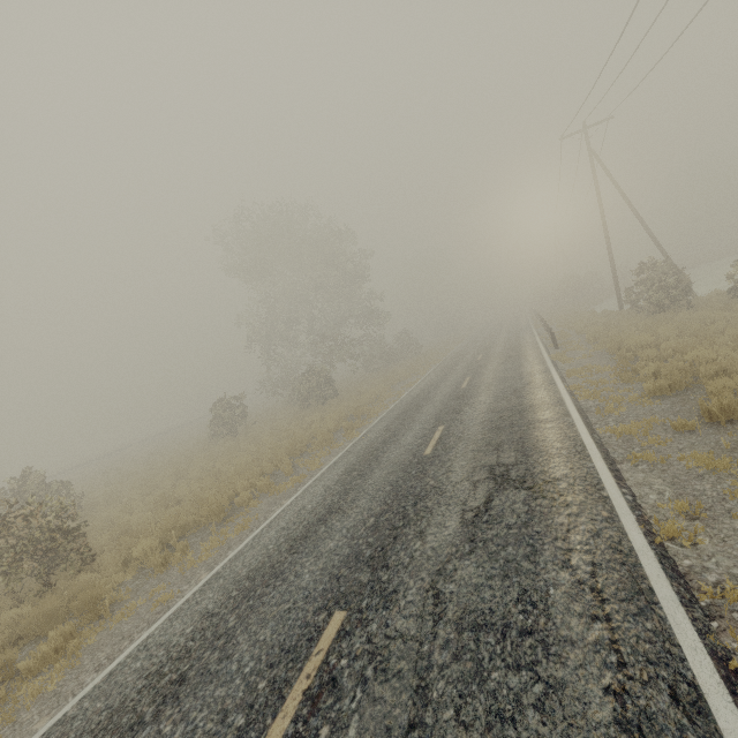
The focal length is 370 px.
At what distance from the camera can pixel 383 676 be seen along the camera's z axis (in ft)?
12.3

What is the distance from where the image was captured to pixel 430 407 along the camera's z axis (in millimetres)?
14625

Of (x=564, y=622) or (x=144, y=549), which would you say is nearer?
(x=564, y=622)

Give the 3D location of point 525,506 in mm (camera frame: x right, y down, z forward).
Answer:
(2511, 2214, 5930)

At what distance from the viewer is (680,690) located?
2.90 meters

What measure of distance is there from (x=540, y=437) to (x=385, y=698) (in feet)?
21.1

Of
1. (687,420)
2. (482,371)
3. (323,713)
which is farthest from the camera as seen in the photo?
(482,371)

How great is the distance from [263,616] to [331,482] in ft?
15.7

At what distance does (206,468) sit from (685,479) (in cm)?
1764

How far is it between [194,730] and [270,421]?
23.8 m

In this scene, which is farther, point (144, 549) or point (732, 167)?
point (732, 167)

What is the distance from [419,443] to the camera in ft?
35.0

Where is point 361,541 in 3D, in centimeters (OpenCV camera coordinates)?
(-13, 299, 641)

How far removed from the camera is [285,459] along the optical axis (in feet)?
44.1

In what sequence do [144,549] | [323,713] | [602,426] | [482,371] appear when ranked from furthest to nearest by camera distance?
[482,371]
[144,549]
[602,426]
[323,713]

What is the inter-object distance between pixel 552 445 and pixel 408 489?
3211 millimetres

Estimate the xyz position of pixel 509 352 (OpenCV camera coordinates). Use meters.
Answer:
(8.47, -1.01, 22.30)

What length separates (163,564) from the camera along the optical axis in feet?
28.3

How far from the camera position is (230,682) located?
4.30 meters

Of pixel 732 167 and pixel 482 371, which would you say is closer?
pixel 482 371

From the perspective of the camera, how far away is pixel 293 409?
29.4 m

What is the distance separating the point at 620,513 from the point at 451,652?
313 cm
